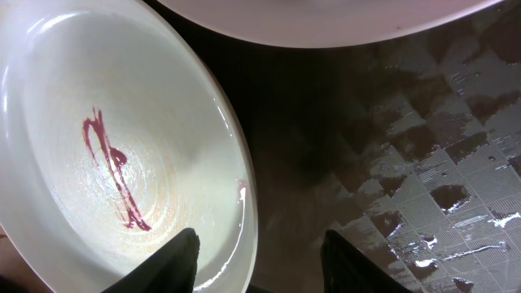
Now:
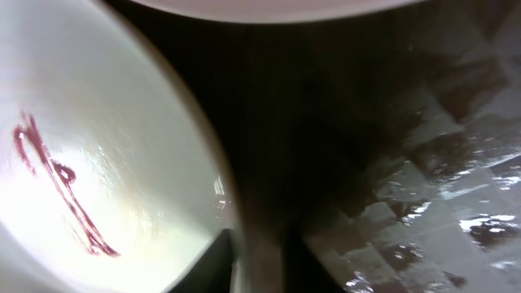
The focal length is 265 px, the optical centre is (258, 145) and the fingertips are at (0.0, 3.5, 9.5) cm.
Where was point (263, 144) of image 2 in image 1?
[285, 135]
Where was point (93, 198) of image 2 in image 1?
[138, 179]
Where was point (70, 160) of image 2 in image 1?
[125, 148]
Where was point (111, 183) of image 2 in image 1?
[154, 167]
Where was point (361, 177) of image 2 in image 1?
[359, 159]
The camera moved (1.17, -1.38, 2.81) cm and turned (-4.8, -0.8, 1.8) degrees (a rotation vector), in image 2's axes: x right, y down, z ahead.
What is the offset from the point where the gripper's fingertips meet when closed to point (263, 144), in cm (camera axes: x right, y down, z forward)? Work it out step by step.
In image 1: (285, 135)
Lens distortion: small
Without the rotation = (285, 135) rotated by (4.8, 0.8, -1.8) degrees = (288, 112)
Shift in y = 112 - 144 = -32 px
Pixels from centre = 112 - 145 = -33 px
Depth = (focal length × move down - pixels from centre × move ahead) / shift = (265 × (-1.38) - (-33) × 2.81) / (-32) = (-365.7 - (-92.73)) / (-32) = -272.97 / (-32) = 8.5 cm
Right of the camera = (x - centre x) × depth / focal length = (263 - 258) × 8.5 / 265 = 0.2 cm
Down from the camera = (y - centre y) × depth / focal length = (144 - 145) × 8.5 / 265 = 0.0 cm
From the fingertips = (right, down, depth) - fingertips = (0.2, 0.0, 8.5) - (0.0, 3.5, 9.5) = (0.2, -3.5, -1.0) cm
Would closing now pinch that exact spot? no
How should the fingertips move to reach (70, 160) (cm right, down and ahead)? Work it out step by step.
In image 1: (125, 148)
Lens distortion: small
Without the rotation = (125, 148) rotated by (4.8, 0.8, -1.8) degrees = (129, 130)
Shift in x = 129 - 70 = 59 px
Pixels from centre = 129 - 258 = -129 px
Depth = (focal length × move right - pixels from centre × move ahead) / shift = (265 × 1.17 - (-129) × 2.81) / 59 = (310.05 - (-362.49)) / 59 = 672.54 / 59 = 11.4 cm
Right of the camera = (x - centre x) × depth / focal length = (70 - 258) × 11.4 / 265 = -8.1 cm
Down from the camera = (y - centre y) × depth / focal length = (160 - 145) × 11.4 / 265 = 0.6 cm
From the fingertips = (right, down, depth) - fingertips = (-8.1, 0.6, 11.4) - (0.0, 3.5, 9.5) = (-8.1, -2.9, 1.9) cm
Would closing now pinch that exact spot? no
